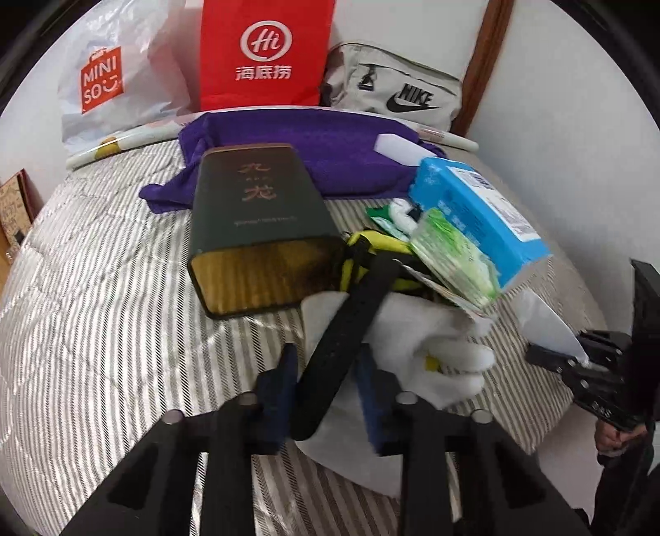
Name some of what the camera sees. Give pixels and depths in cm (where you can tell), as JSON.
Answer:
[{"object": "dark rectangular tin", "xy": [256, 222], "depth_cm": 11.7}, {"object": "green tissue pack", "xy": [453, 264], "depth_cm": 15.2}, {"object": "red paper bag", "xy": [264, 53]}]

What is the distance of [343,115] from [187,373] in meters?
0.42

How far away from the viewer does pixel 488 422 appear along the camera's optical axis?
0.195 feet

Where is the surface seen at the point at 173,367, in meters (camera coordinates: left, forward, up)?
(0.092, 0.126, -0.049)

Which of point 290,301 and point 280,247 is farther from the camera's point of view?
point 290,301

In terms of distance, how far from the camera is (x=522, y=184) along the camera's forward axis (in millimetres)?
496

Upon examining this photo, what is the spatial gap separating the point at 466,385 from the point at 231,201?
172 mm

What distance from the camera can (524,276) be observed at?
194 millimetres

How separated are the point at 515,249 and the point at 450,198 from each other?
0.08 metres

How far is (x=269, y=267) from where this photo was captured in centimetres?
12.5

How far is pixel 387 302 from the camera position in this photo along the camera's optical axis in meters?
0.13

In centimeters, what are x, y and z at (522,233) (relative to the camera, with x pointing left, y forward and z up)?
(-18.1, 18.0, 4.9)

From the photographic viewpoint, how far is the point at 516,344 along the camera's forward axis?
0.593ft

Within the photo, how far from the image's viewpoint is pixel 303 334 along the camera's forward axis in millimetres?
156

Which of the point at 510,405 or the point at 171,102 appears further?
the point at 171,102

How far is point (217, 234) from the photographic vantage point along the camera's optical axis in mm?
109

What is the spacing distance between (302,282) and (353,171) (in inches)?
5.64

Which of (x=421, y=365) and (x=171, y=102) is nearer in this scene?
(x=421, y=365)
